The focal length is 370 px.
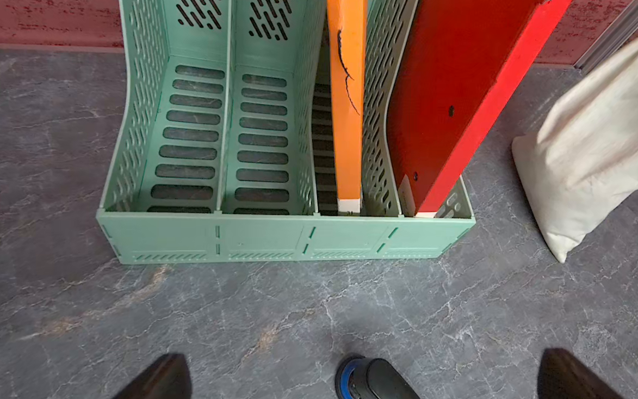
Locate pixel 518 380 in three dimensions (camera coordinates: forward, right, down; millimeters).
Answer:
(382, 211, 177)

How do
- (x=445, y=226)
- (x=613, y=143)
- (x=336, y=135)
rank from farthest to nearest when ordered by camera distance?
(x=613, y=143) → (x=445, y=226) → (x=336, y=135)

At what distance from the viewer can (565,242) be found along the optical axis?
450mm

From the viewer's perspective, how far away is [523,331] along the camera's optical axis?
0.408 m

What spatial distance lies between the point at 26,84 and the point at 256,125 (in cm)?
24.2

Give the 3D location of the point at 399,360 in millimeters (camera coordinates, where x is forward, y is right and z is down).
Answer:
(370, 81, 146)

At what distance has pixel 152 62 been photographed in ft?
1.314

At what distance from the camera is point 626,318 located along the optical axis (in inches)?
17.46

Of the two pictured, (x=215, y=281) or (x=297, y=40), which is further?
(x=297, y=40)

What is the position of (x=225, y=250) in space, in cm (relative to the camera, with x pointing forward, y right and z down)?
(36.0, -8.4, 4.2)

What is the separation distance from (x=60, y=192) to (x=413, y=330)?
0.367 m

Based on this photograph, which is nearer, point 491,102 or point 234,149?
point 491,102

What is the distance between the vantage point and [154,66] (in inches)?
16.36

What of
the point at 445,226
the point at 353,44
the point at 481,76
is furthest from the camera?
the point at 445,226

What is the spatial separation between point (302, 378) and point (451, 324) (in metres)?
0.165

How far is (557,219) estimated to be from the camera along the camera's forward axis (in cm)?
44.2

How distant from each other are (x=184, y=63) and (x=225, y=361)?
334mm

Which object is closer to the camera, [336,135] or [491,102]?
[491,102]

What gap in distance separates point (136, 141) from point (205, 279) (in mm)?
139

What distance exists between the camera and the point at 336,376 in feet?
1.157

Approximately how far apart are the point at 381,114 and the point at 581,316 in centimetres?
34.1

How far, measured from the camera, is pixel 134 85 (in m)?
0.344

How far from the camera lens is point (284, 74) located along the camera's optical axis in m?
0.501
